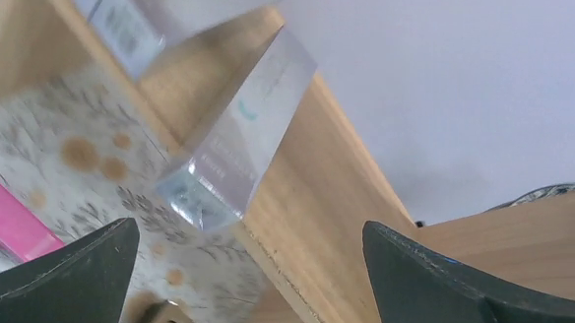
* **the silver carton at (211, 181) left/right of gripper:** left
* **the silver carton at (211, 181) along-axis distance ahead of gripper (cm):** 4.7
